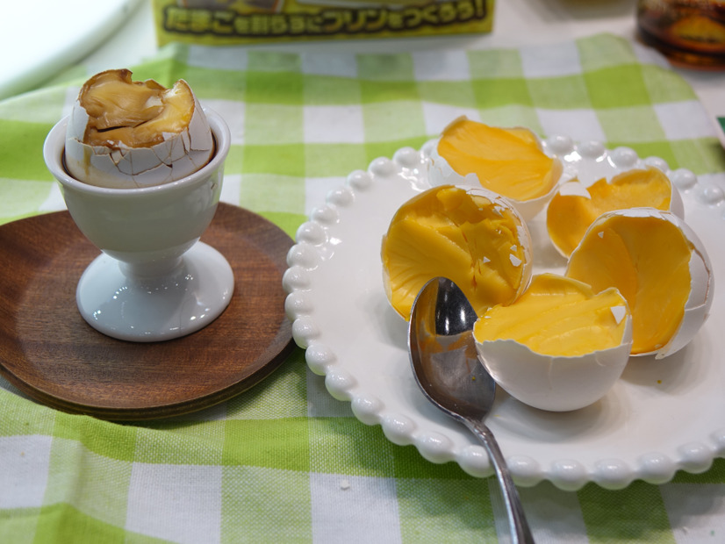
### What's the z-distance of the cracked egg in egg cup at pixel (146, 210) from the camera?
A. 201 mm
B. 459 mm
C. 304 mm
D. 694 mm
C

### For this image, determine the depth of the white eggshell at pixel (555, 373).
A. 138 mm
B. 281 mm
B

### What's the distance to the egg cup pedestal base at pixel (156, 297) from the camera position?
A. 1104 mm
B. 745 mm
C. 339 mm
D. 503 mm
C

